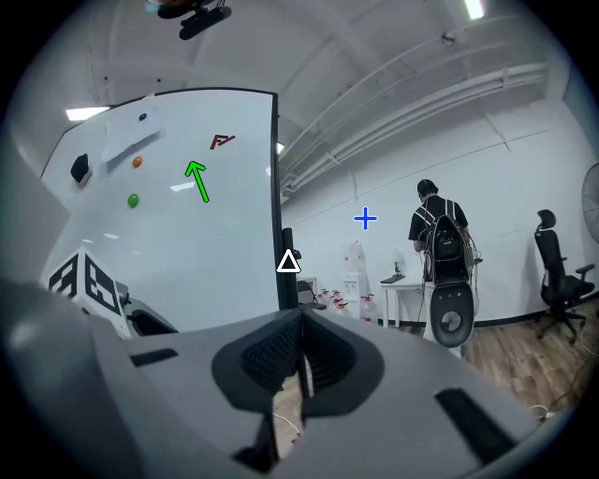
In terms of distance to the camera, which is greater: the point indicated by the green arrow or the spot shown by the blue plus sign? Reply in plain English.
Checking the point indicated by the green arrow against the spot shown by the blue plus sign, the farther from the camera turns out to be the spot shown by the blue plus sign.

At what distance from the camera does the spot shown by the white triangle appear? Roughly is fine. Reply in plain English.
From the viewpoint of this photo, the spot shown by the white triangle is 0.3 meters away.

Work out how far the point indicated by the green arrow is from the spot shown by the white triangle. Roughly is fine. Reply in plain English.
From the point indicated by the green arrow to the spot shown by the white triangle it is 0.3 meters.

